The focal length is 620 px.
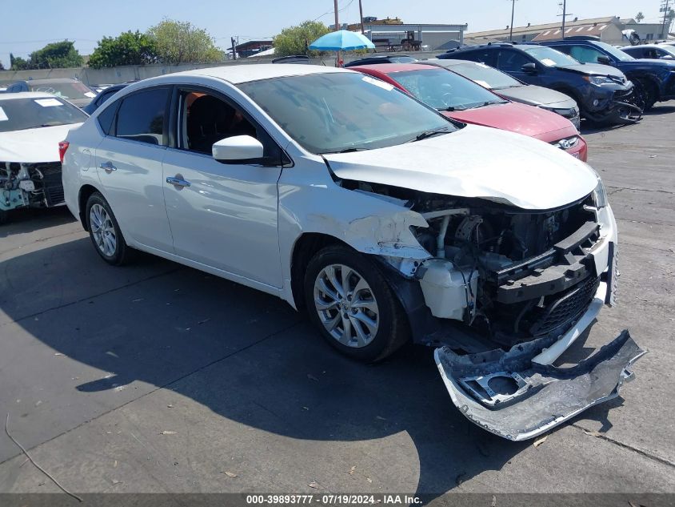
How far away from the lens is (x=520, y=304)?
3.71 metres

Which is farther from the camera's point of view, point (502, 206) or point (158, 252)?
point (158, 252)

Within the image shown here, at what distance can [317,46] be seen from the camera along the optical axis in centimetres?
2109

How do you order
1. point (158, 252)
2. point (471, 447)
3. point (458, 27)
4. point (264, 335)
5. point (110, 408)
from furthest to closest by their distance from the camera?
1. point (458, 27)
2. point (158, 252)
3. point (264, 335)
4. point (110, 408)
5. point (471, 447)

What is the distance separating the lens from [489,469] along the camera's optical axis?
10.0 ft

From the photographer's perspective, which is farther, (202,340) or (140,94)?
(140,94)

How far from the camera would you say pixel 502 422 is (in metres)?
3.17

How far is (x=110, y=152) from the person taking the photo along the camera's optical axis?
5802mm

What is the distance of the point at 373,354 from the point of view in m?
3.95

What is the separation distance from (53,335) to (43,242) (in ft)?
10.3

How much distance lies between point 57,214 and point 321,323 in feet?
21.2

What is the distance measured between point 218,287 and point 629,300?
11.3 ft

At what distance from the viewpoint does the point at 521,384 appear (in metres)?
3.43

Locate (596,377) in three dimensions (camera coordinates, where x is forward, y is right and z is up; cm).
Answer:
(350, 146, -70)

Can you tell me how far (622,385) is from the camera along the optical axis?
342 centimetres

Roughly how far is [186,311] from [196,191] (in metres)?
1.08

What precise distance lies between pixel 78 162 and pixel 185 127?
1.86 m

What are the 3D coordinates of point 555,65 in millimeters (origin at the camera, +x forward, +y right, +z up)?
(13427, 4719, 4069)

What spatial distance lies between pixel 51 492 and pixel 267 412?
1.19 metres

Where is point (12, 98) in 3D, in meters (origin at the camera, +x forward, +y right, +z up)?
(9.89, -5.18, 2.47)

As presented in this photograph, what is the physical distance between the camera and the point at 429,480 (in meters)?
3.02

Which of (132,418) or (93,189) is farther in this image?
(93,189)

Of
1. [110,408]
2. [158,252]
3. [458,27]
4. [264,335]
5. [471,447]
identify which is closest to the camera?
[471,447]
